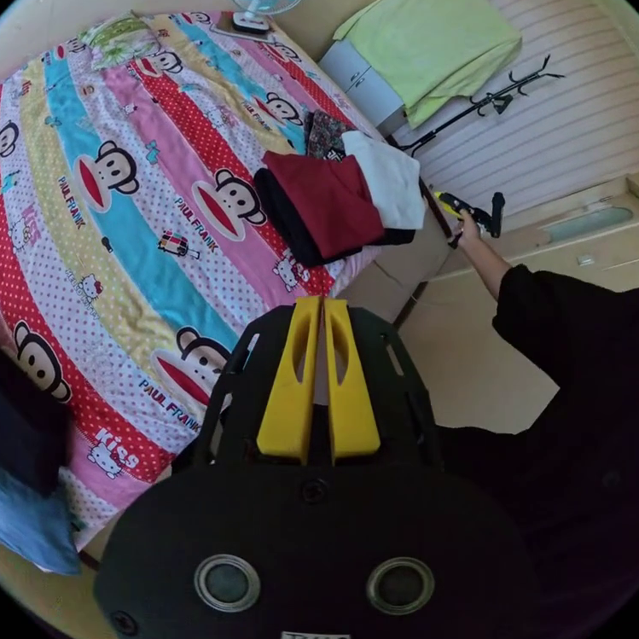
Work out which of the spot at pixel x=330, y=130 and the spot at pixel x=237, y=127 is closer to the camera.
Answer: The spot at pixel x=237, y=127.
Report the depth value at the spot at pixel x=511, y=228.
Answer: About 1.713 m.
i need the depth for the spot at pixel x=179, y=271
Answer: About 0.474 m.
